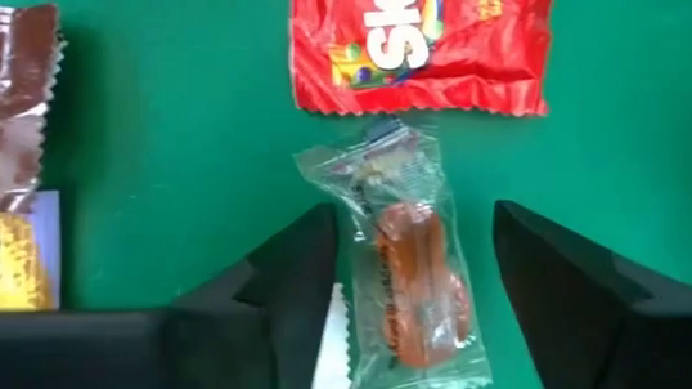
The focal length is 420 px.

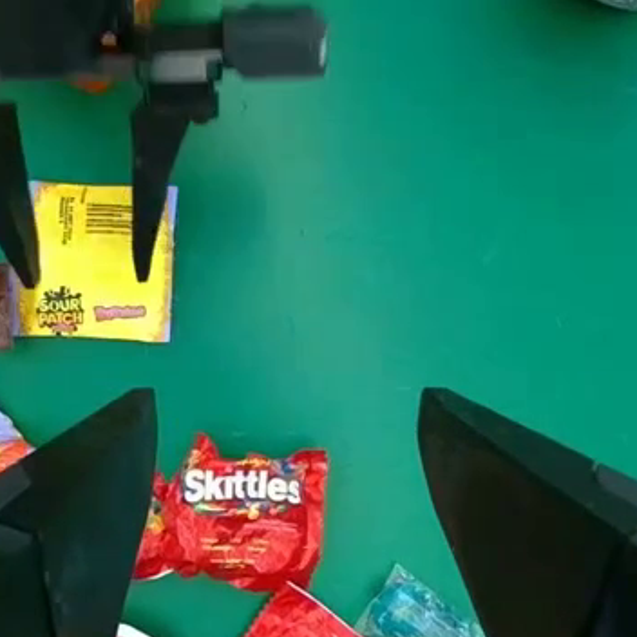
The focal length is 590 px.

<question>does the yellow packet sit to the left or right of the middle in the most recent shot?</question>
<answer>Left.</answer>
